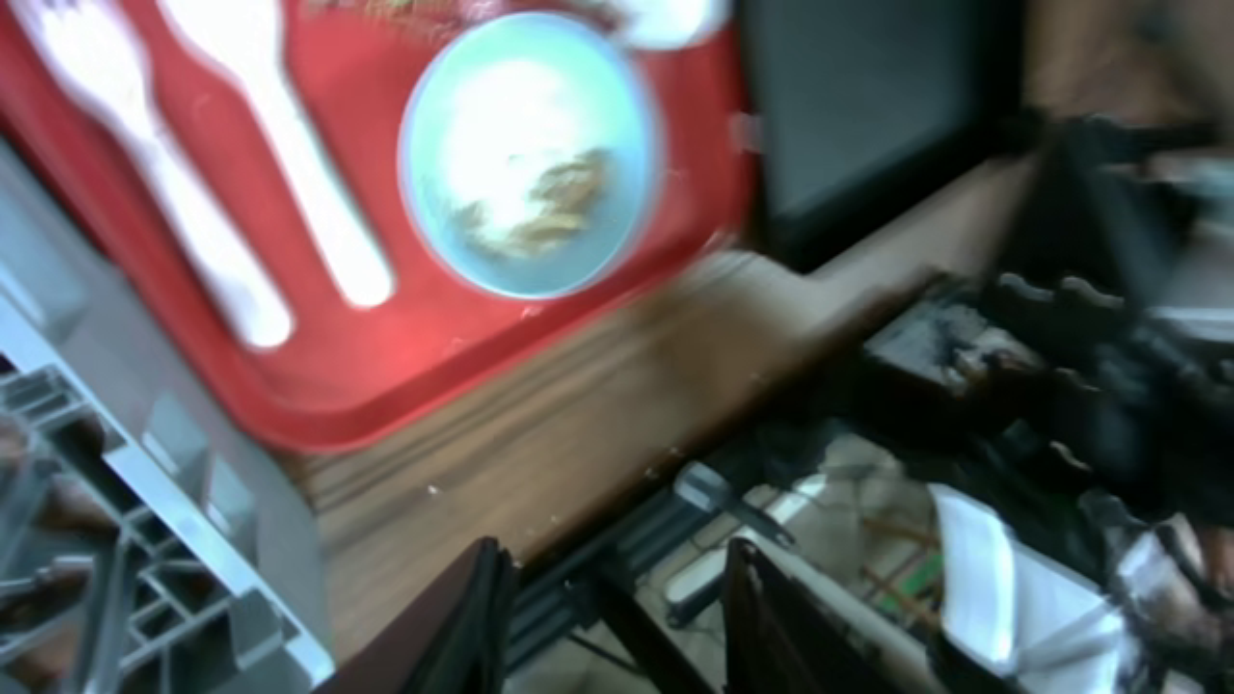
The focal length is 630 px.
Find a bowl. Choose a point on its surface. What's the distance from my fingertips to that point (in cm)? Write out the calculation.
Where the fingertips would meet: pixel (611, 569), depth ≈ 9.5 cm
Bowl: pixel (546, 39), depth ≈ 27.2 cm
Ahead = object depth − fingertip depth = 27.2 − 9.5 = 17.7 cm
Right of the fingertips ≈ -3.0 cm
Down from the fingertips ≈ -16.8 cm
Total distance = √(ahead² + right² + down²) = √(17.7² + (-3.0)² + (-16.8)²) = 24.6 cm
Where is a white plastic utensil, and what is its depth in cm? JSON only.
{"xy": [234, 29], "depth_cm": 23.6}
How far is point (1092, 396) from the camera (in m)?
0.294
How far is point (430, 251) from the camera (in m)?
0.304
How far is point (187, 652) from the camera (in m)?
0.270
